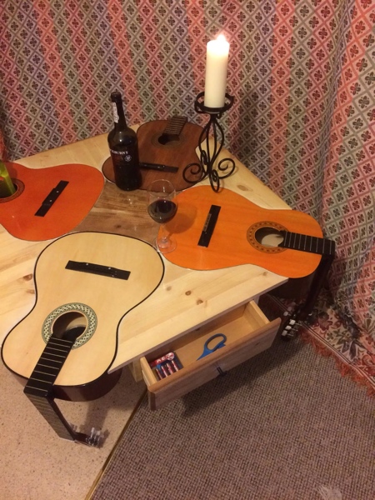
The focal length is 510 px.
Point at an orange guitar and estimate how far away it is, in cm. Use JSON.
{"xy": [243, 234], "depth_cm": 140.1}
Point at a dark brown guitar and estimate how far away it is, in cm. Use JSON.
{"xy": [165, 152], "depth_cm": 164.5}
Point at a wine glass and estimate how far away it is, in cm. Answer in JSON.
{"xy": [162, 212], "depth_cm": 136.9}
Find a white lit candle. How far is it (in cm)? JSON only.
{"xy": [216, 72], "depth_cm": 128.5}
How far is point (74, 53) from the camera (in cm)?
170.4
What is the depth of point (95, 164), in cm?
160.2
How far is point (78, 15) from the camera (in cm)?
163.4
